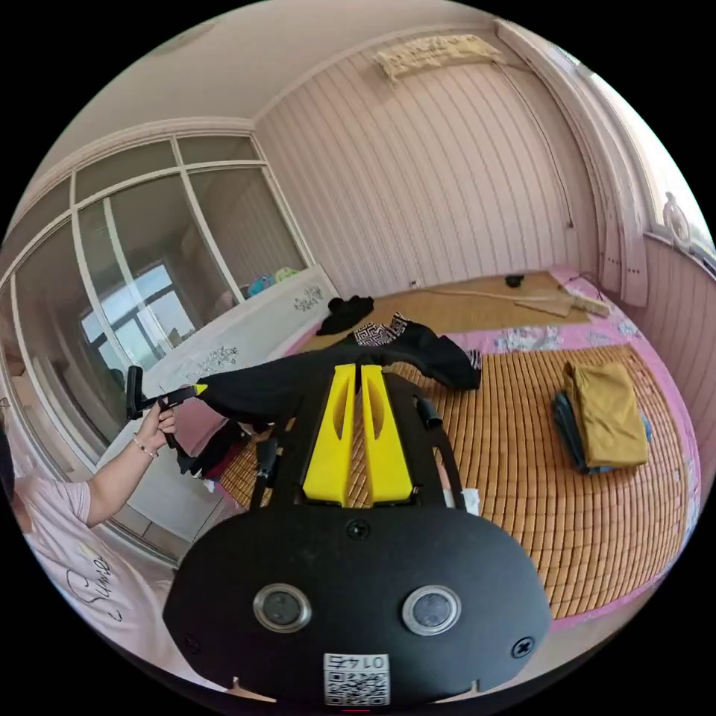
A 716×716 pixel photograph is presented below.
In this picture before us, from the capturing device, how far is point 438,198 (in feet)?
4.168

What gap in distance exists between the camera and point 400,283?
72.95 inches

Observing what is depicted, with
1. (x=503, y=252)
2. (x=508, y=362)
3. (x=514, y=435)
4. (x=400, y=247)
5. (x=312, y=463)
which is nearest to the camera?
(x=312, y=463)

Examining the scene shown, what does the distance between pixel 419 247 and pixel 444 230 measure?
26.3cm

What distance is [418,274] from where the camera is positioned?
68.32 inches

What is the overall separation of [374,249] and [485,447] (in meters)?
1.843

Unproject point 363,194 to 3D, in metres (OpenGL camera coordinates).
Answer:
(0.068, 1.508, -1.496)

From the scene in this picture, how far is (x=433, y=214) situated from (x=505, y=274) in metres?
0.756

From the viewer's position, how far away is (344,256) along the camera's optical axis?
1.938 metres

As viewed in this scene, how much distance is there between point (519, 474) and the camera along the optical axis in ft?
1.197

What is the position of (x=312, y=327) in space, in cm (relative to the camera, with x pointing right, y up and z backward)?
(-40.0, 34.3, -186.6)

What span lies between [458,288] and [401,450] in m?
1.704

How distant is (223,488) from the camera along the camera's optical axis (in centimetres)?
70.0

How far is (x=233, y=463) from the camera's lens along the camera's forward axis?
0.789 meters

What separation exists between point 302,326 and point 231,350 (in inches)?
26.46

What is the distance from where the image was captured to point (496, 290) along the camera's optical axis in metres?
1.180

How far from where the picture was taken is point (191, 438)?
67.0cm

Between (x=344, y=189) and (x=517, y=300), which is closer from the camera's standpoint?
(x=517, y=300)

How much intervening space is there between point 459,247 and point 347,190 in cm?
112.7

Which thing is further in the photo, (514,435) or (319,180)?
(319,180)

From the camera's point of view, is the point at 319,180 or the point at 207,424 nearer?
the point at 207,424

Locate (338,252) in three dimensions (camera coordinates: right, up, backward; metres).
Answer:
(-0.170, 1.127, -1.927)

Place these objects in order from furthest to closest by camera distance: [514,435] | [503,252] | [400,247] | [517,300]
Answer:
[400,247], [503,252], [517,300], [514,435]
